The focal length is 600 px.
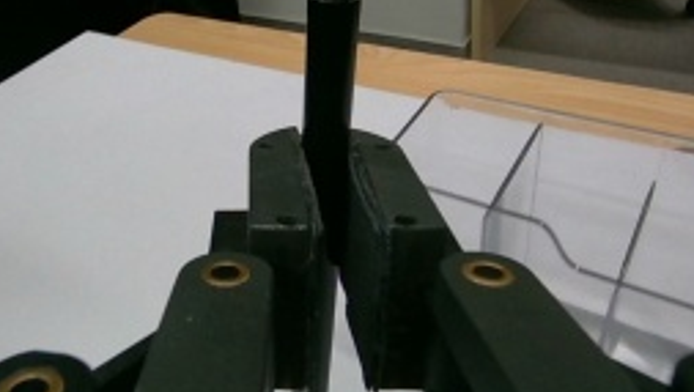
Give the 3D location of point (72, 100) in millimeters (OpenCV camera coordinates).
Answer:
(-237, -82, 484)

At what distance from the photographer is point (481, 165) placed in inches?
10.31

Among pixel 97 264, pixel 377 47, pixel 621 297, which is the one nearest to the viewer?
pixel 621 297

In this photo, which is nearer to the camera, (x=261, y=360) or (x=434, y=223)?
(x=261, y=360)

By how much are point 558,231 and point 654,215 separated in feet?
0.12

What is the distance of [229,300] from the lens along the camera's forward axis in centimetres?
6.5

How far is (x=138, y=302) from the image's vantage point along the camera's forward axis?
313mm

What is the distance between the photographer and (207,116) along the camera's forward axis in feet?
1.46

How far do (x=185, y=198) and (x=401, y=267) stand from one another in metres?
0.32

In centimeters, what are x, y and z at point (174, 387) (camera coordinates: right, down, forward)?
(-1.5, 1.7, 5.3)

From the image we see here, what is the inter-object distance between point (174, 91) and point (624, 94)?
34.0 cm

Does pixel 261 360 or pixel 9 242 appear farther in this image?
pixel 9 242

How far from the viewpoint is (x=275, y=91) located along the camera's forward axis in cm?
46.0

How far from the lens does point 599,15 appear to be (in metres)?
1.76

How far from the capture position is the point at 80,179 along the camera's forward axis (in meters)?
0.40

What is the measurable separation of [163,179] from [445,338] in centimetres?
34.7

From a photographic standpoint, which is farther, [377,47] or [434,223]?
[377,47]

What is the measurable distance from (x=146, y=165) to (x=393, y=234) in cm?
35.9

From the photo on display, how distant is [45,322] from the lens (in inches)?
12.12

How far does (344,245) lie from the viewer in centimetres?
10.1

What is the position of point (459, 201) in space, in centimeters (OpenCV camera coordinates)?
(3.7, 0.1, 20.7)

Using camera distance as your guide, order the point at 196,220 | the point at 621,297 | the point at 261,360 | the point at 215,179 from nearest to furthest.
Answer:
the point at 261,360 < the point at 621,297 < the point at 196,220 < the point at 215,179

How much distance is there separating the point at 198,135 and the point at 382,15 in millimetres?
1269
